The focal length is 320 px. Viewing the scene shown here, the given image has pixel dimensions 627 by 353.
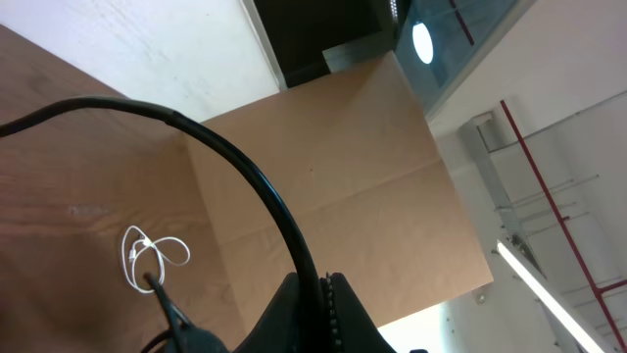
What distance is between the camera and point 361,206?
3.313 feet

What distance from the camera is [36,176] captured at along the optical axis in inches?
17.95

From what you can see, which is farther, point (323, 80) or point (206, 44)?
point (323, 80)

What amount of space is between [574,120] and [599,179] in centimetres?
57.7

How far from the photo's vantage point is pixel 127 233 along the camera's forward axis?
0.604 m

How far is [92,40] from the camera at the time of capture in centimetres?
58.4

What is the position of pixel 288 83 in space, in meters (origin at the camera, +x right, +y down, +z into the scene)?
(-0.088, -0.306, 1.049)

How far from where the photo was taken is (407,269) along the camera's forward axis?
986 mm

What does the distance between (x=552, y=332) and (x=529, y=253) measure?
121.1cm

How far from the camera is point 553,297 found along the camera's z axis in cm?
274.4

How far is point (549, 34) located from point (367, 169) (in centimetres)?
119.0

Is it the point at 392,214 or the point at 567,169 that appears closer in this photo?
the point at 392,214

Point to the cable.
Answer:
(250, 176)

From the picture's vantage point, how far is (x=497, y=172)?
10.066ft

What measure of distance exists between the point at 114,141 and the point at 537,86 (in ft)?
8.901

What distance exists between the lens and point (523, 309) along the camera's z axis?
11.493 feet

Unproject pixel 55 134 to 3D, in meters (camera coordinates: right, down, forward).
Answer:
(-0.426, -0.069, 0.517)
